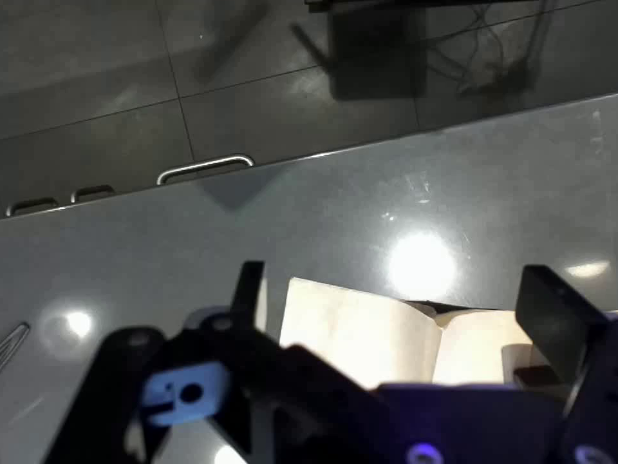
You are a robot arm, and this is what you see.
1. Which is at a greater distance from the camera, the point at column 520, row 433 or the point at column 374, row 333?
point at column 374, row 333
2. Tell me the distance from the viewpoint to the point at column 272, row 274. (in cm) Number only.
36.2
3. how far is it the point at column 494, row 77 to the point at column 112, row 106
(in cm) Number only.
91.7
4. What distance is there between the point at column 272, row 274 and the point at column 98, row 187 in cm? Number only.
100.7
